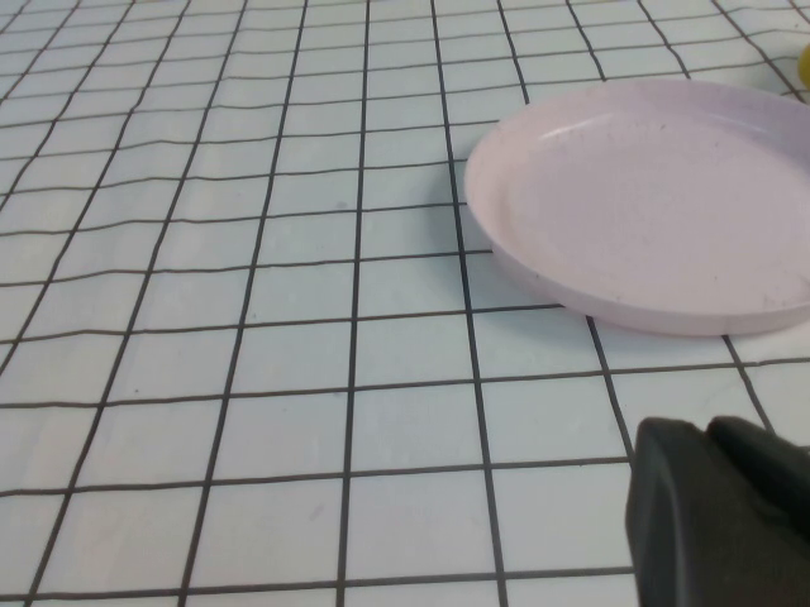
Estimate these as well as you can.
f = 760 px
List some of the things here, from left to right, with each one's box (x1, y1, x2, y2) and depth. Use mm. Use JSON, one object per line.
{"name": "pink plate", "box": [466, 80, 810, 335], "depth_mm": 358}
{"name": "yellow object", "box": [797, 44, 810, 89], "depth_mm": 421}

